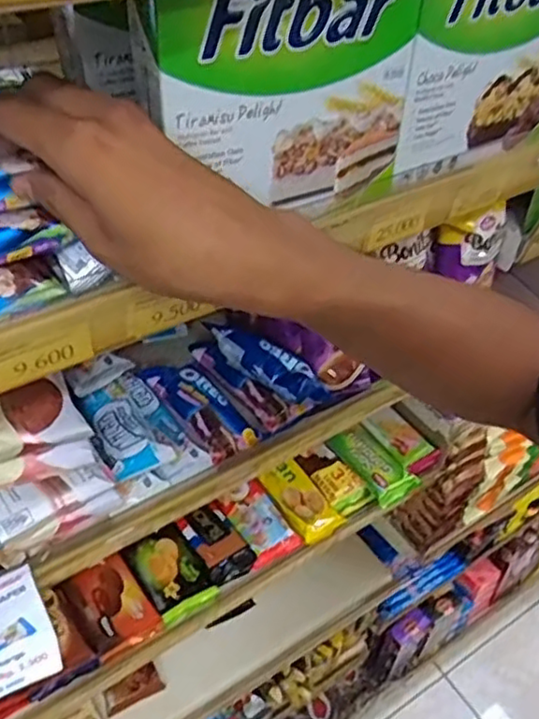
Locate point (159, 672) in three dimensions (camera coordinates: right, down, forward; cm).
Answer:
(-14.0, 40.0, 83.7)

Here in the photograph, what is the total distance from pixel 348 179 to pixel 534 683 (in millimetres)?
1433

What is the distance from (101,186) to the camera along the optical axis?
0.283 m

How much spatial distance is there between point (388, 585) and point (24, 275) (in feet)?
2.626

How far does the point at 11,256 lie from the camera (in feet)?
1.102

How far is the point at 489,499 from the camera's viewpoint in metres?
0.934

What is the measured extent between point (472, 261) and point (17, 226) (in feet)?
1.257

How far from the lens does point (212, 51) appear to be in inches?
12.80

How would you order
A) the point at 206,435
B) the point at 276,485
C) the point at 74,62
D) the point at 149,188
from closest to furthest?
the point at 149,188
the point at 74,62
the point at 206,435
the point at 276,485

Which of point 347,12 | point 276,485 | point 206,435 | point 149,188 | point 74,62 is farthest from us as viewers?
point 276,485

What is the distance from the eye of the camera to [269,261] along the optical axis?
29.7cm

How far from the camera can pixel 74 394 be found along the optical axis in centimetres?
51.6

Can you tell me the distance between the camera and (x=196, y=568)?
657 mm

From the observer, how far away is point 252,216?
0.302m

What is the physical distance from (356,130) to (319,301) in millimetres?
134

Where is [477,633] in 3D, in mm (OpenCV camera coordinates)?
(464, 611, 1459)

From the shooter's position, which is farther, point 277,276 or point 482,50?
point 482,50

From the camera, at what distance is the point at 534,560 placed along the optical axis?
4.722 feet

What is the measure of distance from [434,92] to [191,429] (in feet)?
0.990

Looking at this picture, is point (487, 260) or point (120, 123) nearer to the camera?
point (120, 123)

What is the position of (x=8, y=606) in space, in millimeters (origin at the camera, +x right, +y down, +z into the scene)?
(-172, 163, 437)

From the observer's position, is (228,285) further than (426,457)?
No

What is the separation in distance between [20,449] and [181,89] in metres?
0.241
